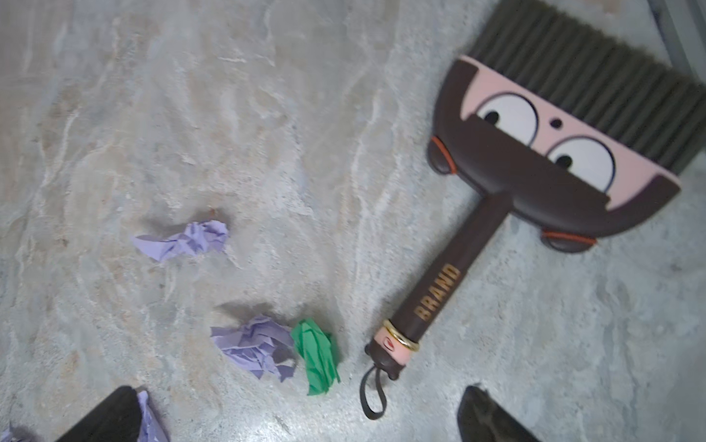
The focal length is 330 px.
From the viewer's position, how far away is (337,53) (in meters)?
0.27

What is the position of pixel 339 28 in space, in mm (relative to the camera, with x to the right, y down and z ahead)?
(-14, -145, 268)

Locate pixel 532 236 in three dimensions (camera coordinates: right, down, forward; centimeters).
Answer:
(12.5, 1.1, 26.7)

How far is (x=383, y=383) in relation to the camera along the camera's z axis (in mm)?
276

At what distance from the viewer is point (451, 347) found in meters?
0.27

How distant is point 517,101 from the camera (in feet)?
0.82

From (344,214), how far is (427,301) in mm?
87

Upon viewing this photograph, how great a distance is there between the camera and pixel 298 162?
0.899ft

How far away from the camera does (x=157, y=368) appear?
0.29 meters

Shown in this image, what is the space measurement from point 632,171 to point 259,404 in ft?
1.04

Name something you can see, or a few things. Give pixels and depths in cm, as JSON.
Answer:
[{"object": "brush", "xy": [549, 177], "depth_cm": 25.0}, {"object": "tabletop", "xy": [295, 54], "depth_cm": 27.1}]

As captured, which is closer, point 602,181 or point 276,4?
point 602,181

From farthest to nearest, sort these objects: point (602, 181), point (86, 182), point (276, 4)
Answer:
point (86, 182)
point (276, 4)
point (602, 181)

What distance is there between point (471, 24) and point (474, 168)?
0.10 metres

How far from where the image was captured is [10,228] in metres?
0.30

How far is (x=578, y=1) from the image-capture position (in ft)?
0.85

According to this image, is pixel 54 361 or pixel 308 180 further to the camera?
pixel 54 361

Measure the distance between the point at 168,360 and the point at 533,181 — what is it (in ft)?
1.10
